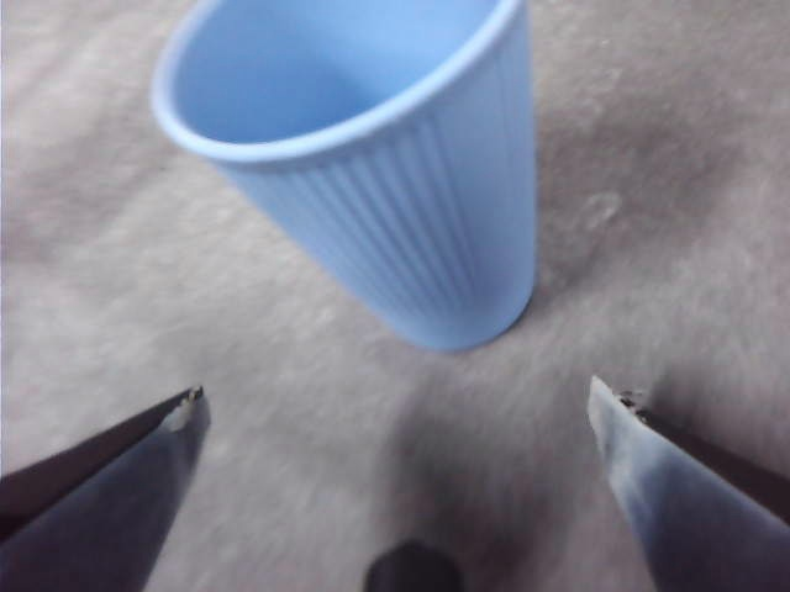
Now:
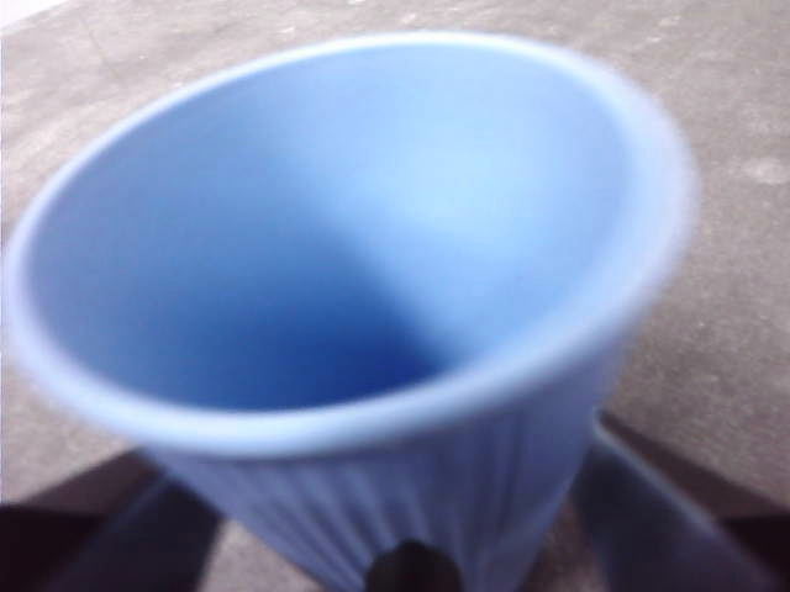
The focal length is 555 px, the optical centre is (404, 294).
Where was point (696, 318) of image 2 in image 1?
[663, 102]
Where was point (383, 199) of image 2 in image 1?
[379, 33]
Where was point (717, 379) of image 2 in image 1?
[678, 145]
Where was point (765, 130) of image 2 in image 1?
out of view
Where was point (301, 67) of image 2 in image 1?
out of view
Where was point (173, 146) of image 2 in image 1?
[225, 16]
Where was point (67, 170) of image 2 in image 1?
[167, 42]
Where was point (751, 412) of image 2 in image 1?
[702, 166]
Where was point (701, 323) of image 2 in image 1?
[667, 105]
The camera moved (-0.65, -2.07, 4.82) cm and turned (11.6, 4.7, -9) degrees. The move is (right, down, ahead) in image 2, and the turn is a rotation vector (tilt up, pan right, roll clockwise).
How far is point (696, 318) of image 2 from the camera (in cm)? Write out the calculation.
In image 1: (663, 102)
Lens distortion: small
Without the rotation = (663, 102) rotated by (-11.6, -4.7, 9) degrees = (617, 261)
Shift in x = 617 - 696 = -79 px
Pixels from centre = 617 - 404 = 213 px
Depth = (focal length · move right - pixels from centre · move ahead) / shift = (555 · (-0.65) - 213 · 4.82) / (-79) = (-360.75 - 1026.66) / (-79) = -1387.41 / (-79) = 17.6 cm
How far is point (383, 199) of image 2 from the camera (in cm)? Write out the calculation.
In image 1: (379, 33)
Lens distortion: small
Without the rotation = (379, 33) rotated by (-11.6, -4.7, 9) degrees = (367, 155)
Shift in y = 155 - 199 = -44 px
Pixels from centre = 155 - 294 = -139 px
Depth = (focal length · move down - pixels from centre · move ahead) / shift = (555 · (-2.07) - (-139) · 4.82) / (-44) = (-1148.85 - (-669.98)) / (-44) = -478.87 / (-44) = 10.9 cm
